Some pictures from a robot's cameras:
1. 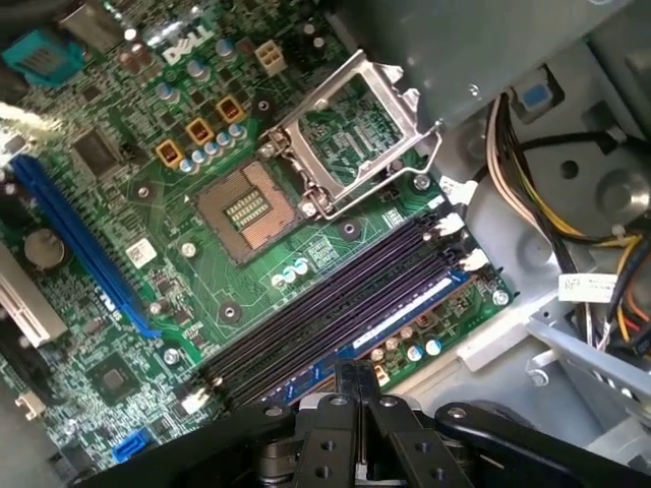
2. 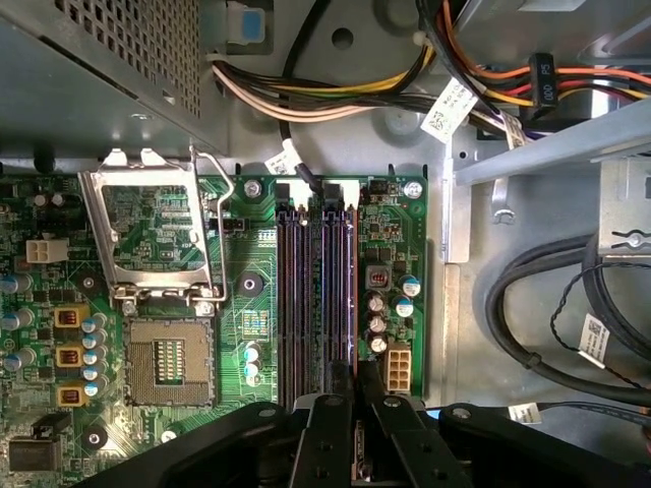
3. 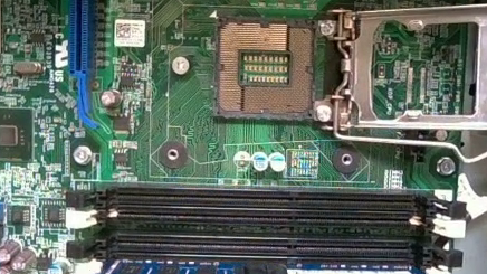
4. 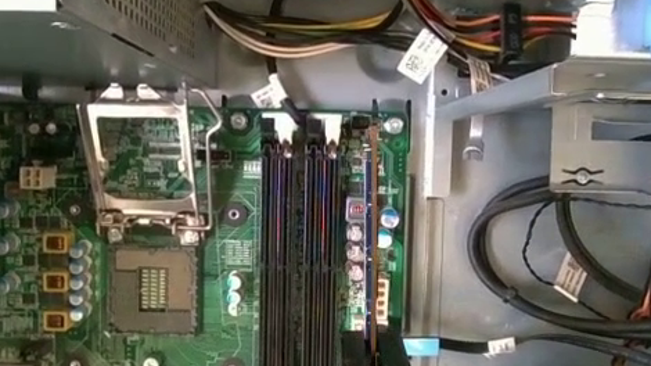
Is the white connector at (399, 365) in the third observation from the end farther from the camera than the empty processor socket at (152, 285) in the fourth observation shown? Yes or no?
no

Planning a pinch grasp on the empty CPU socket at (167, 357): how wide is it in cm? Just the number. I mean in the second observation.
3.9

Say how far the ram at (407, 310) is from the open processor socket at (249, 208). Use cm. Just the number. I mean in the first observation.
9.2

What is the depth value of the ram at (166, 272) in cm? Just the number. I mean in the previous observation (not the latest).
17.6

